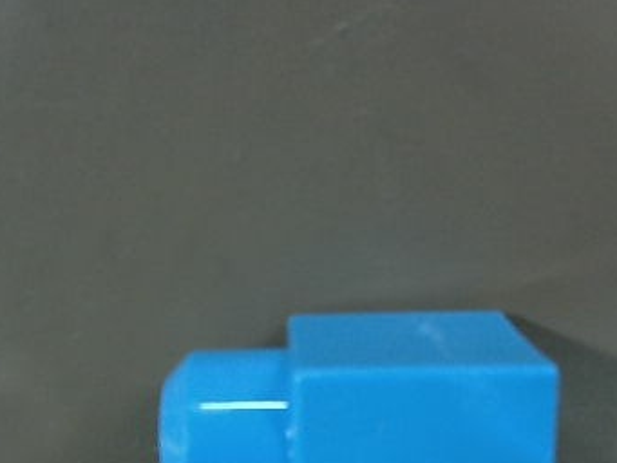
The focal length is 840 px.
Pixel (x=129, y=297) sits 14.4 cm from the camera.
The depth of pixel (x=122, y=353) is 14.5 cm.
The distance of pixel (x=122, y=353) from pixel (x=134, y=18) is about 5.6 cm.
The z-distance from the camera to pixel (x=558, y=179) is 14.9 cm.
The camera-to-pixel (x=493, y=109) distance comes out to 14.5 cm.
